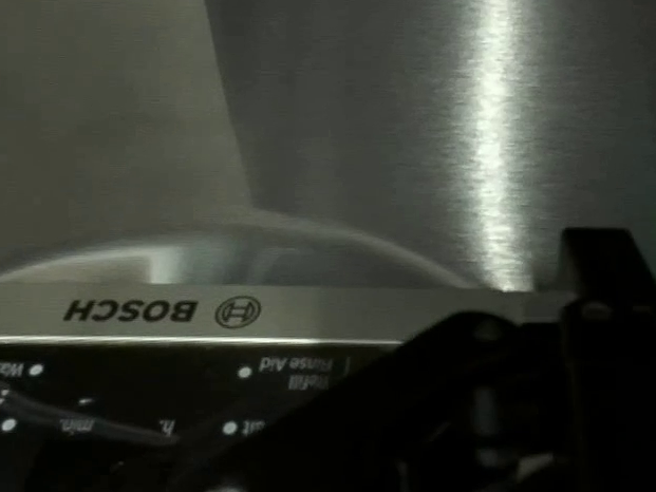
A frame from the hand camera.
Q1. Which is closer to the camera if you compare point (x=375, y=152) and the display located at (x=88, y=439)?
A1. The display located at (x=88, y=439).

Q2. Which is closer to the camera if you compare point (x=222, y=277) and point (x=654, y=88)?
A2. Point (x=222, y=277).

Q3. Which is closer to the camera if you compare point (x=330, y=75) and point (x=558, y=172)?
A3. Point (x=558, y=172).

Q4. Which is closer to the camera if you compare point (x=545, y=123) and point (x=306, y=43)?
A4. Point (x=545, y=123).

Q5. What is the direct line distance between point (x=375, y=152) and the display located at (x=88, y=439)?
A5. 150 millimetres.

